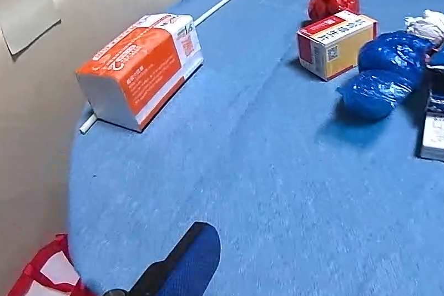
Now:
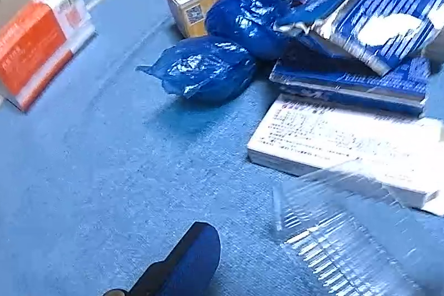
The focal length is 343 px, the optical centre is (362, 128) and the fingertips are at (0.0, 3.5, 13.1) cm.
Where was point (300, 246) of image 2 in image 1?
out of view
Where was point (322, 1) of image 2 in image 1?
out of view
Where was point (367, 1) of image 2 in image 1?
out of view
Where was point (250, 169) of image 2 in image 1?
[420, 161]
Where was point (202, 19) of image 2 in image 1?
[336, 57]
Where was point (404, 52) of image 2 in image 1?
out of view
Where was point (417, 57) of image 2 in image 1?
out of view
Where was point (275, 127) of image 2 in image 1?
[436, 132]
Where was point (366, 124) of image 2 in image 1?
out of view
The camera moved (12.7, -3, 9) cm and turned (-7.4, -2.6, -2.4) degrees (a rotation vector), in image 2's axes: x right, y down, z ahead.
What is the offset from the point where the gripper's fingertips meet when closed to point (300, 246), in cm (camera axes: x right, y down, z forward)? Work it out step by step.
Same point in image 1: out of view, so can't triangulate
Depth ≈ 16.4 cm
Right of the camera ≈ -3.1 cm
Down from the camera ≈ 5.9 cm
From the fingertips = (right, down, depth) − fingertips = (-3.1, 5.9, 16.4) − (0.0, 3.5, 13.1) = (-3.1, 2.4, 3.3) cm
Between the fingers? no
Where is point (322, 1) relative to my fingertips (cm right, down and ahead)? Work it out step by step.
Same point in image 1: out of view, so can't triangulate
Depth ≈ 19.3 cm
Right of the camera ≈ -2.4 cm
Down from the camera ≈ -7.5 cm
From the fingertips = (right, down, depth) − fingertips = (-2.4, -7.5, 19.3) − (0.0, 3.5, 13.1) = (-2.4, -11.0, 6.2) cm
Between the fingers? no
